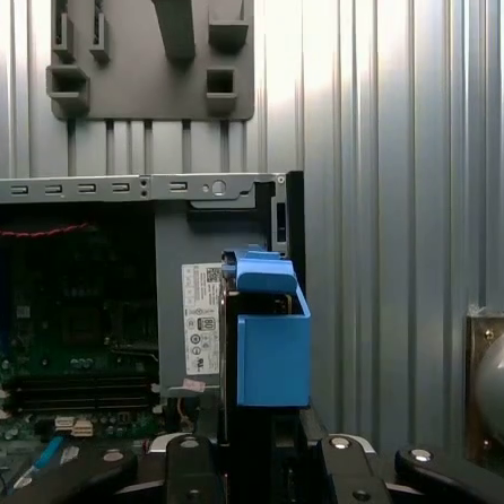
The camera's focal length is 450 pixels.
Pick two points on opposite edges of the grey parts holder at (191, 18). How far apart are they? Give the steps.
True span ≈ 19.8 cm
Edge pixels: (53, 40), (252, 40)
Span in pixels = 252 - 53 = 199 px
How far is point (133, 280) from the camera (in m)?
0.445
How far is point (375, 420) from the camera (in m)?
0.482
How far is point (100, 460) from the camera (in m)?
0.099
